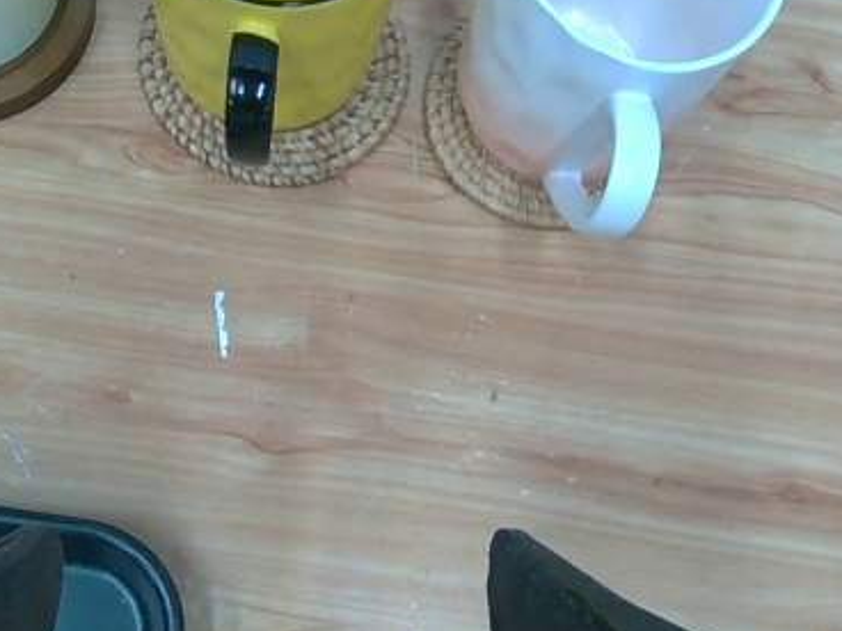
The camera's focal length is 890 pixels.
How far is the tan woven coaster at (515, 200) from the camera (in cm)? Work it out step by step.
Physical size ~ 7.7 cm
Edges: (434, 57), (516, 221)
Apparent size = sqrt((516 - 434)**2 + (221 - 57)**2) = 183 px
Distance = focal length * physical size / apparent size = 890 * 7.7 / 183 = 37.4 cm
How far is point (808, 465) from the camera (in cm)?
34.9
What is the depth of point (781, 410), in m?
0.352
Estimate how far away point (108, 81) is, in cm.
35.1
